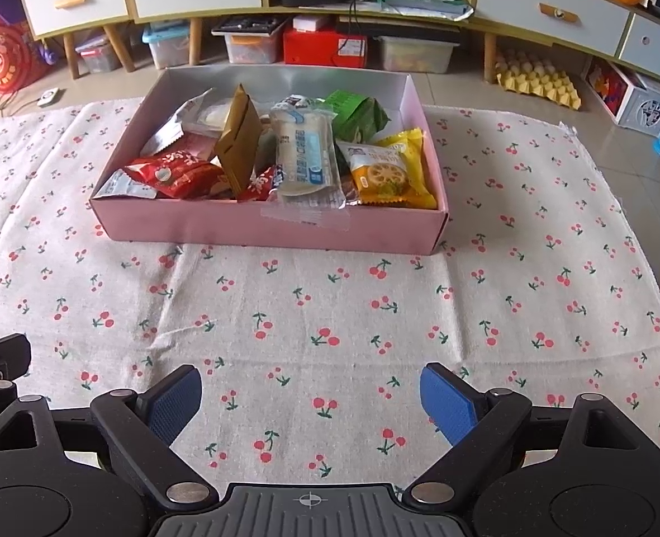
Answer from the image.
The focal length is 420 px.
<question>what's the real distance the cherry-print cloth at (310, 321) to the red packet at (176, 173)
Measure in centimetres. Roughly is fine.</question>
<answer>13 cm</answer>
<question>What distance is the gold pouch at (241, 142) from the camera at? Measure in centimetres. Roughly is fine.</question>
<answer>25 cm</answer>
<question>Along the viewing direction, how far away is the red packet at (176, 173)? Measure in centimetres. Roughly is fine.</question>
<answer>25 cm</answer>
